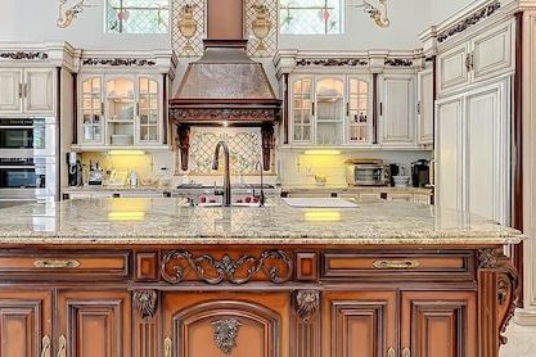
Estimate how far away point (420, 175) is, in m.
5.094
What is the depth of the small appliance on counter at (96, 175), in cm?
505.1
